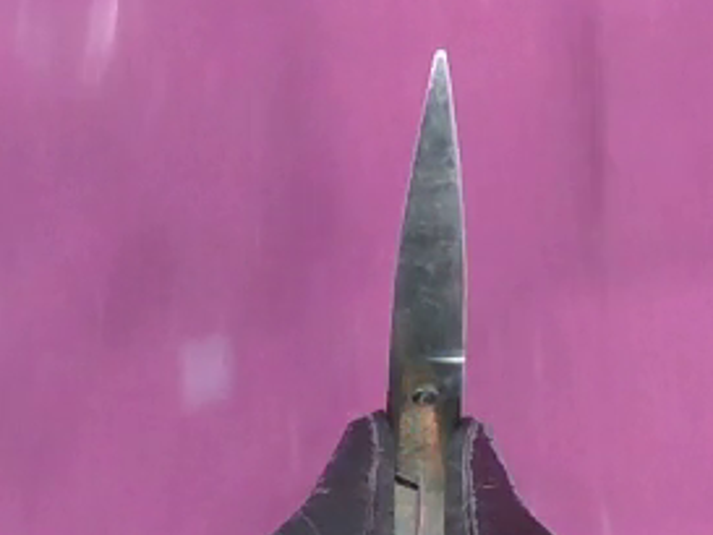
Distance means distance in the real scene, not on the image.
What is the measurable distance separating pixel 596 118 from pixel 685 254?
3.1cm

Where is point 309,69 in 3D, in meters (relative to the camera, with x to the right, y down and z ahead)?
(-0.007, -0.031, 0.163)

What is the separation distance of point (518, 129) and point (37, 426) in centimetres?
9.8

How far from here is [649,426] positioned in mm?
192

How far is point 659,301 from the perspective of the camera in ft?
0.597

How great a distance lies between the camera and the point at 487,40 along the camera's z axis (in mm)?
163

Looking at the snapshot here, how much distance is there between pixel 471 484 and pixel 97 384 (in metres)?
0.090

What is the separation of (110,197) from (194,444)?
48mm

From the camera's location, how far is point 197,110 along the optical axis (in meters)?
0.165

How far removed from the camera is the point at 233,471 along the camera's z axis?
19.0 cm

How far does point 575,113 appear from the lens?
0.168 m

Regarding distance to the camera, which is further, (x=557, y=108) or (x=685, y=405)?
(x=685, y=405)

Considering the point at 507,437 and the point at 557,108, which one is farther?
the point at 507,437

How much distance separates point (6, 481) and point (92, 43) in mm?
82

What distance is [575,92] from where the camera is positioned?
6.58 inches

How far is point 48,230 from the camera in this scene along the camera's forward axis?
0.171 metres

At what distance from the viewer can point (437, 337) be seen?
152 mm

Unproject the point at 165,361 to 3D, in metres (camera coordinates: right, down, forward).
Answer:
(-0.033, 0.016, 0.181)

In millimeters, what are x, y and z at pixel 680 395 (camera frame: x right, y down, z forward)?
(61, 24, 190)

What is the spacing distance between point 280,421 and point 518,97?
71mm
